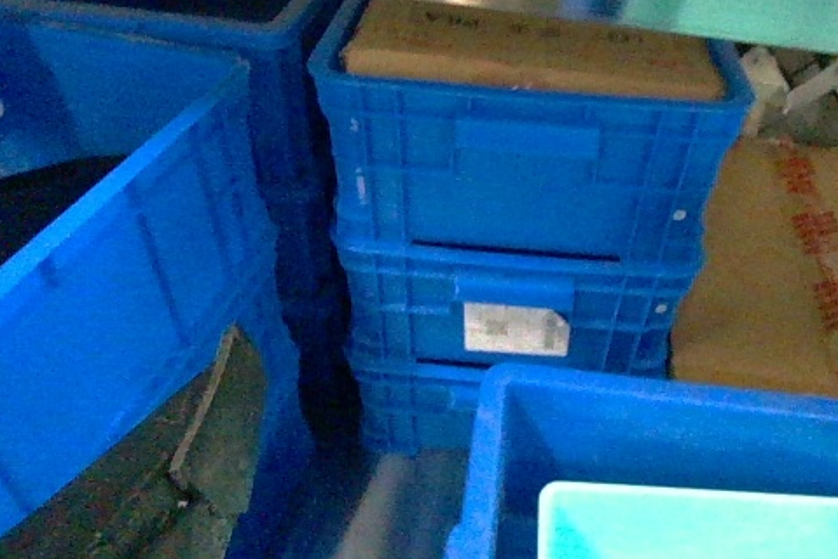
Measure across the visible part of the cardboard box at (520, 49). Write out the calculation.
Real size ≈ 27.6 cm
Endpoints: (354, 35), (713, 66)
Apparent size = sqrt((713 - 354)^2 + (66 - 35)^2) = 360 px
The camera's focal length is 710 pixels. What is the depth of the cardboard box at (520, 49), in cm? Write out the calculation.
Depth = focal length * real size / apparent size = 710 * 27.6 / 360 = 54.4 cm
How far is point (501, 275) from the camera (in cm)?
59.7
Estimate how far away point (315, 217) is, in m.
0.663
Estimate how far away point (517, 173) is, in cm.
54.3
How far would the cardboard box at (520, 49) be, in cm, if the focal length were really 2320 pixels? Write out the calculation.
Depth = focal length * real size / apparent size = 2320 * 27.6 / 360 = 177.9 cm
